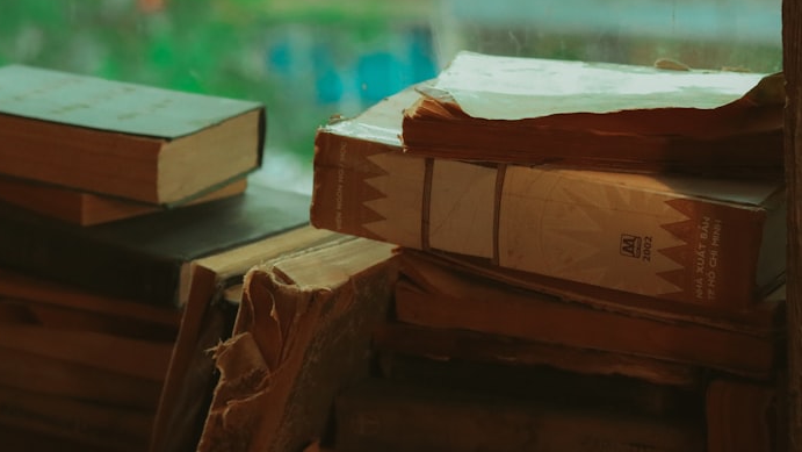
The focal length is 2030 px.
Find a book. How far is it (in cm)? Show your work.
Pixel: (554, 216)
Edge pixels: (313, 171), (784, 258)
Span in pixels = sqrt((784 - 313)**2 + (258 - 171)**2) = 479 px
Real span ~ 23.1 cm
Depth = focal length * real span / span in pixels = 2030 * 23.1 / 479 = 97.9 cm
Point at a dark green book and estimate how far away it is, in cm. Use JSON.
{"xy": [86, 250], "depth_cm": 115.3}
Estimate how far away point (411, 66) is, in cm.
130.9
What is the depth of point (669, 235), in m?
0.958
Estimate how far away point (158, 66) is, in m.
1.400
